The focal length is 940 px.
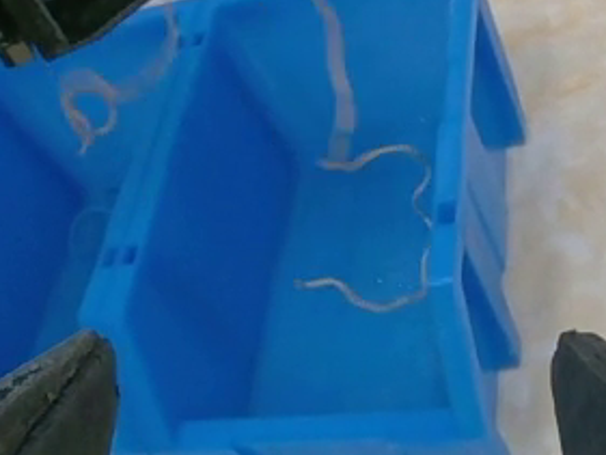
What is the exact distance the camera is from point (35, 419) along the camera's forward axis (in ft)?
0.37

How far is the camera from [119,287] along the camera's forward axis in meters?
0.40

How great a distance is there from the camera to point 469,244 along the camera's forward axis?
0.35 metres

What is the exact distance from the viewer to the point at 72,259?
593 mm

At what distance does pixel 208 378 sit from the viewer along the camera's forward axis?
1.444 feet

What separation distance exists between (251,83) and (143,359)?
0.625ft

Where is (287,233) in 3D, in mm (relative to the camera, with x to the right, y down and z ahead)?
(-7, 4, 528)

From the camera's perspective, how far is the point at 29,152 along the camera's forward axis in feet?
1.90

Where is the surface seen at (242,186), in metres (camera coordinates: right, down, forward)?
(-0.031, -0.022, 0.496)

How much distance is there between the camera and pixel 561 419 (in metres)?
0.14

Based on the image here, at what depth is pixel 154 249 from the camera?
41.4 centimetres

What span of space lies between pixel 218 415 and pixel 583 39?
0.30m

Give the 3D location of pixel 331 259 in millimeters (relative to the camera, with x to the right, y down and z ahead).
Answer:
(16, 17, 505)

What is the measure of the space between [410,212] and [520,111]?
8.0 centimetres

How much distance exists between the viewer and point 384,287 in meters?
0.48

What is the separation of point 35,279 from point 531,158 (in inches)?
11.82

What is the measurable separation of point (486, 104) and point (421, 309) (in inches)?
4.17
